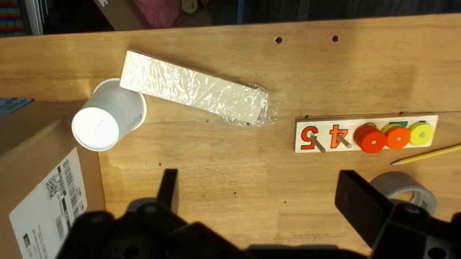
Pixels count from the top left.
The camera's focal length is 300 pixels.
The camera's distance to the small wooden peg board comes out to 0.49m.
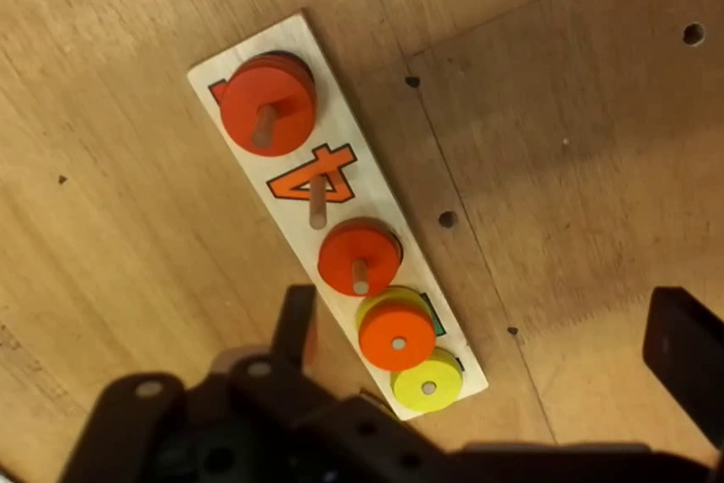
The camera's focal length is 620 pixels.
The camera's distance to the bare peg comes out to 0.26m.
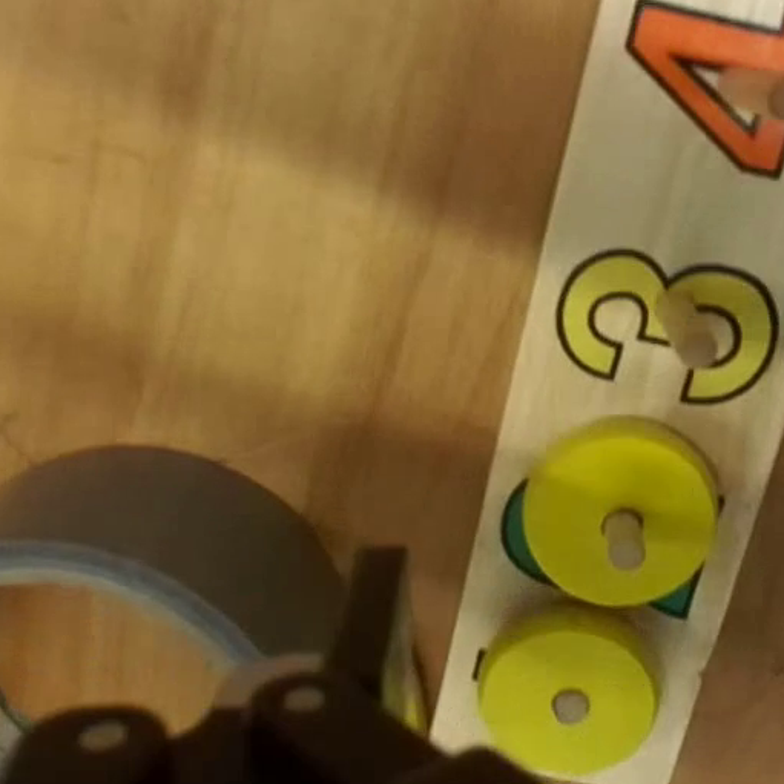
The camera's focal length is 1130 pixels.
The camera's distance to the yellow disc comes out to 0.23m.
